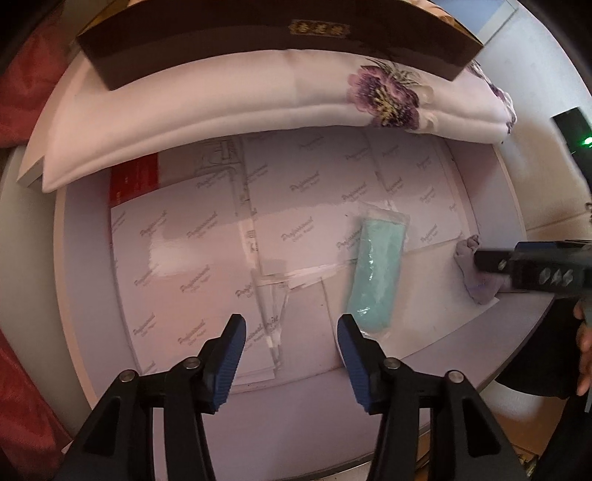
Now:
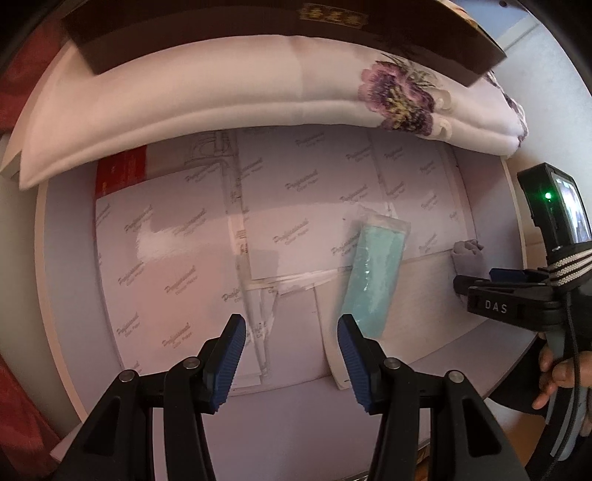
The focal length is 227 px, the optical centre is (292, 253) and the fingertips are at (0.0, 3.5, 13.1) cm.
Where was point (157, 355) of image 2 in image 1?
[173, 353]
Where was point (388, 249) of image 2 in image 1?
[389, 239]
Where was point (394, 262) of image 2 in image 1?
[396, 252]
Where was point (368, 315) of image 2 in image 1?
[375, 304]
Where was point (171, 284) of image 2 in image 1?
[186, 283]
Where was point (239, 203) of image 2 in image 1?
[248, 205]
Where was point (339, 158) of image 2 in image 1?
[339, 159]
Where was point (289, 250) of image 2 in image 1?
[297, 246]
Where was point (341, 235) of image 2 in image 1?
[345, 230]
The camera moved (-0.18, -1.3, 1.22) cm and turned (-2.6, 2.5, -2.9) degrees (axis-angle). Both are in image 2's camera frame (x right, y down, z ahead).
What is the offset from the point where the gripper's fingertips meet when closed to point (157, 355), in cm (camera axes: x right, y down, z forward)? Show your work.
In image 1: (173, 353)
Lens distortion: too large to triangulate
Estimated depth ≈ 16.6 cm
Right of the camera ≈ -12.5 cm
Down from the camera ≈ 9.5 cm
Offset = (right, down, depth) - fingertips = (-12.5, 9.5, 16.6) - (0.0, 3.5, 13.1) = (-12.5, 6.0, 3.5) cm
Between the fingers? no
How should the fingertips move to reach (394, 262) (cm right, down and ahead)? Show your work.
In image 1: (396, 252)
Lens distortion: small
Corrected for the turn = (396, 252) rotated by (2.6, -2.5, 2.9) degrees = (384, 247)
Disparity in y = 247 - 262 = -15 px
Pixels from centre = 247 - 253 = -6 px
Depth = (focal length * move down - pixels from centre * move ahead) / disparity = (227 * (-1.3) - (-6) * 1.22) / (-15) = (-295.1 - (-7.32)) / (-15) = -287.78 / (-15) = 19.2 cm
Right of the camera ≈ 9.2 cm
Down from the camera ≈ 0.9 cm
Offset = (right, down, depth) - fingertips = (9.2, 0.9, 19.2) - (0.0, 3.5, 13.1) = (9.2, -2.6, 6.1) cm
Between the fingers? no
